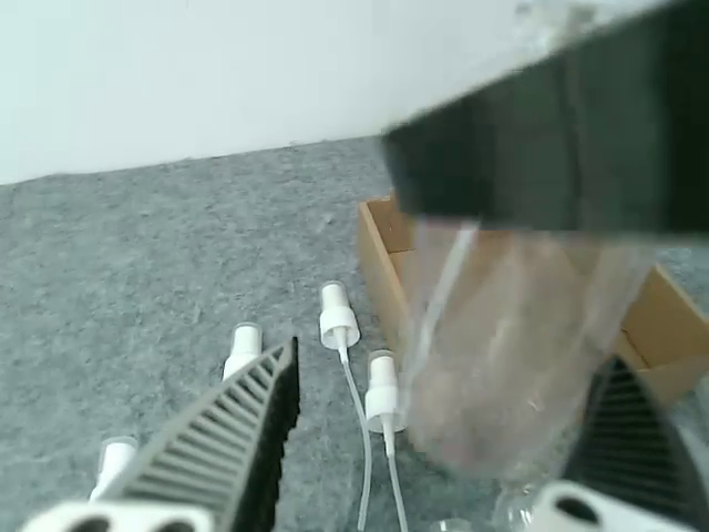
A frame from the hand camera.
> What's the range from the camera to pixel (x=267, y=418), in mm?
around 98mm
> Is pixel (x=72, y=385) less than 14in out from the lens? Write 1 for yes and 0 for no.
1
